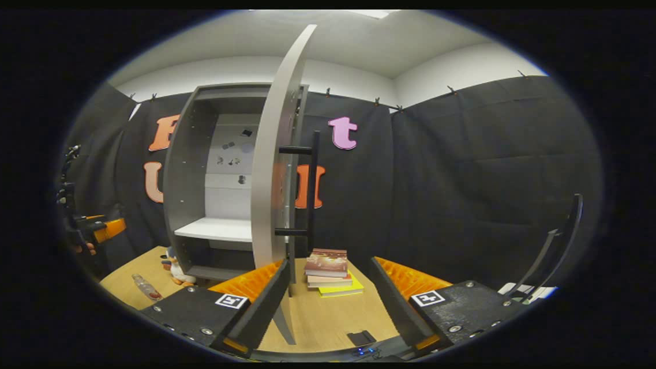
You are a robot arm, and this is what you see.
1. What is the depth value of the table at <325, 319>? (in inches) Digits only.
15.8
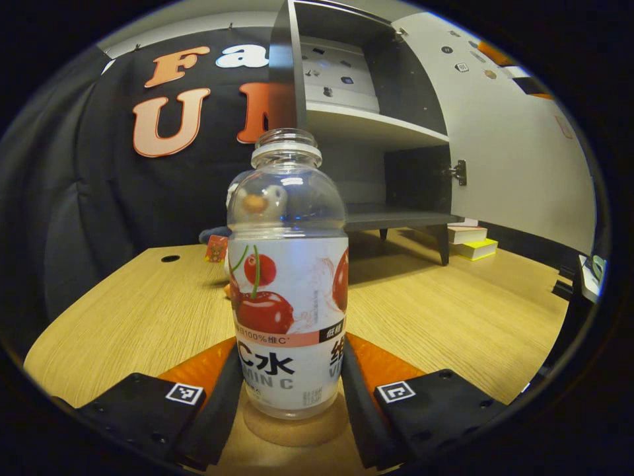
2. What is the depth value of the cabinet at <373, 129>? (in inches) Digits only.
13.5
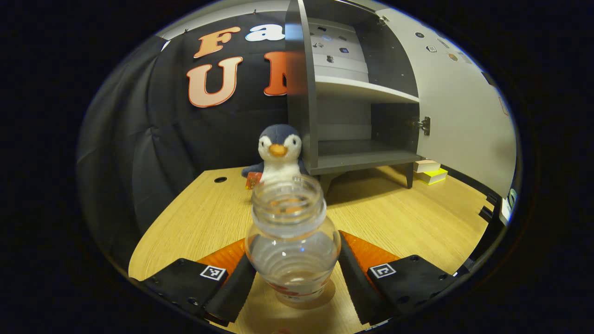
3. What is the depth value of the plush penguin at <278, 152>? (in inches) Digits only.
12.1
